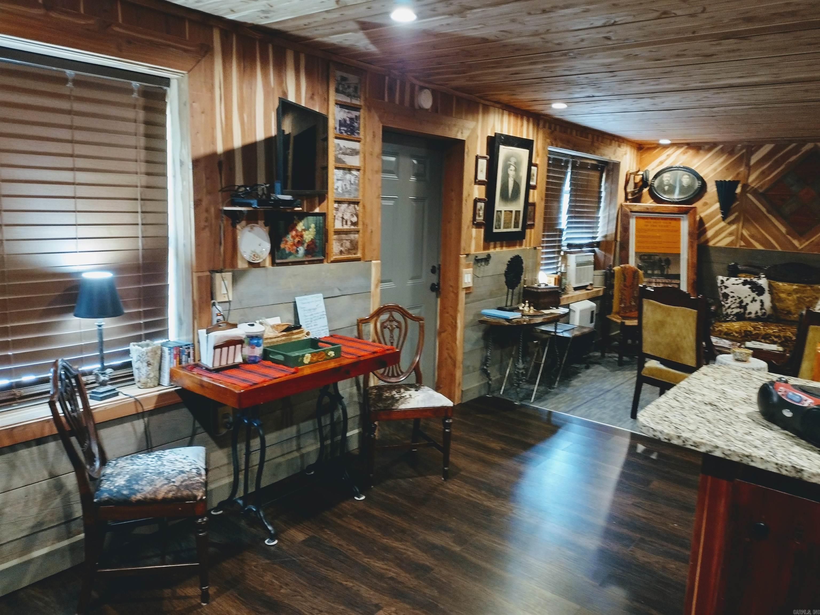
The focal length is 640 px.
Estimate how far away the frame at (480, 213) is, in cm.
490.3
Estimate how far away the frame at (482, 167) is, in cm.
485.0
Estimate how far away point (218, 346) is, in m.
2.977
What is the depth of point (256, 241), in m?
3.244
